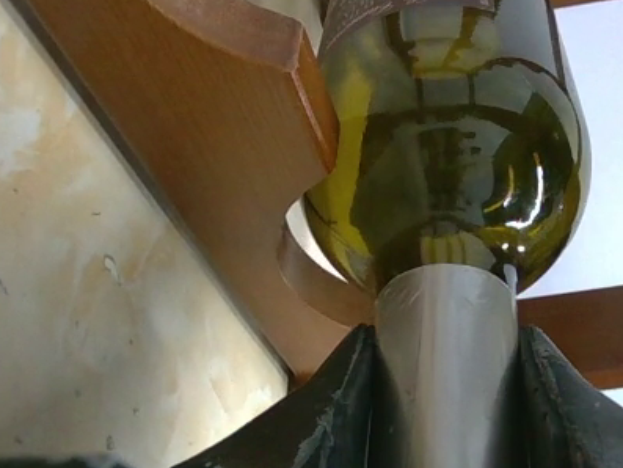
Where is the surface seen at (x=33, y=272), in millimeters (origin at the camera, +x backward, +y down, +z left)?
(-117, 6, 43)

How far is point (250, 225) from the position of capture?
149 millimetres

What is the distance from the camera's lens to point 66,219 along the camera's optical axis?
12.8 cm

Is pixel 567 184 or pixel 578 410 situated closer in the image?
pixel 578 410

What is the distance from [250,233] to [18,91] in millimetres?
51

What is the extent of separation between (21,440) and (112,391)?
0.97 inches

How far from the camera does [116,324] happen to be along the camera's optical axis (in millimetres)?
137

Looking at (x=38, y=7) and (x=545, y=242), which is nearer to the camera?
(x=38, y=7)

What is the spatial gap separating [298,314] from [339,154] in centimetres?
4.9

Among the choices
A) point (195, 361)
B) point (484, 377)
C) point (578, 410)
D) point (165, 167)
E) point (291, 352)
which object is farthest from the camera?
point (291, 352)

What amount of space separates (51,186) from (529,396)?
0.286ft

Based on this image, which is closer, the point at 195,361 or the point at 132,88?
the point at 132,88

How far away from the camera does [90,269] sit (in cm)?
13.2

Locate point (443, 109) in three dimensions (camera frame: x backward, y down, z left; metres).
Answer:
(-0.137, -0.025, -0.027)

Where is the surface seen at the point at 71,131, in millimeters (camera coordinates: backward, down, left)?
(-134, -18, 42)

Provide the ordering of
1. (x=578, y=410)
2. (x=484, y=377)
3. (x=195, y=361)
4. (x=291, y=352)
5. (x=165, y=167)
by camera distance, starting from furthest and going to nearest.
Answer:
(x=291, y=352) → (x=195, y=361) → (x=165, y=167) → (x=484, y=377) → (x=578, y=410)

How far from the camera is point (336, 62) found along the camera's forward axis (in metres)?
0.155

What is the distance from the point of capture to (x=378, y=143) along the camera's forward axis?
0.141 metres

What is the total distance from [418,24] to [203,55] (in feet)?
0.182

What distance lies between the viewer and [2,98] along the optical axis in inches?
4.63

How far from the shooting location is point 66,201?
129mm

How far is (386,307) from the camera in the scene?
0.423 ft

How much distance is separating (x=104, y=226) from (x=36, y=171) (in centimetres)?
1.9
